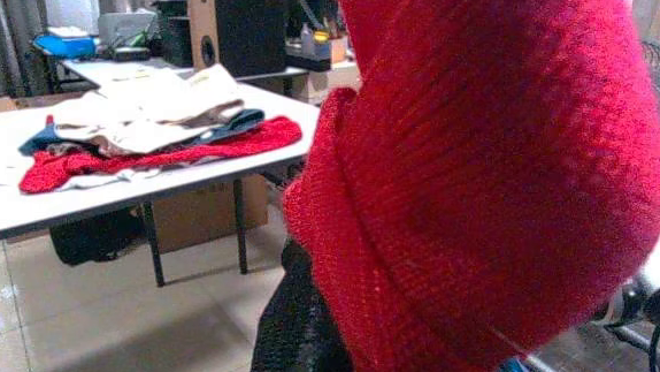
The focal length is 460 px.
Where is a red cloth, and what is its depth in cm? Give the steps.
Location: (50, 172)
Endpoints: (26, 174), (300, 133)
Span in the image = √((300 − 26)² + (174 − 133)²) = 277 px
True span ≈ 48.6 cm
Depth = focal length × true span ÷ span in the image = 460 × 48.6 ÷ 277 = 80.7 cm
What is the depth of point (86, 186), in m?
0.753
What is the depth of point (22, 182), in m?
0.736
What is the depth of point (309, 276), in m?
0.069
